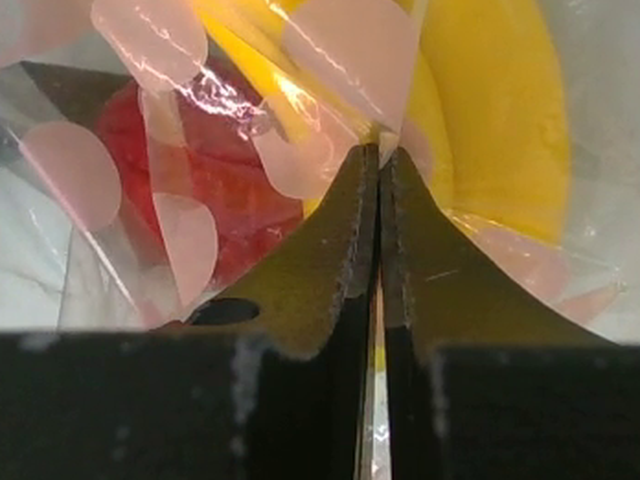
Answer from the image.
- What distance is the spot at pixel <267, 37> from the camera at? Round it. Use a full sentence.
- The spot at pixel <267, 37> lies at roughly 15 centimeters from the camera.
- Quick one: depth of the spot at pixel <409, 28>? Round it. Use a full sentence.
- In this image, the depth of the spot at pixel <409, 28> is roughly 15 centimeters.
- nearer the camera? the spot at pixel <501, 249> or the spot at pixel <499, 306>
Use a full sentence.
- Of the spot at pixel <501, 249> and the spot at pixel <499, 306>, the shallower in depth is the spot at pixel <499, 306>.
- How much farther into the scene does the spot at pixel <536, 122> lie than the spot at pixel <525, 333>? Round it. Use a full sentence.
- The distance from the camera to the spot at pixel <536, 122> exceeds that to the spot at pixel <525, 333> by 9 centimeters.
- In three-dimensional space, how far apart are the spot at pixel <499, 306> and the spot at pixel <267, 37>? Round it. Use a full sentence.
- Measured point to point, the spot at pixel <499, 306> and the spot at pixel <267, 37> are 10 centimeters apart.
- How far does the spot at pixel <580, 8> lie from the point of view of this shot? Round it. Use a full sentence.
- From the lens, the spot at pixel <580, 8> is about 18 centimeters away.
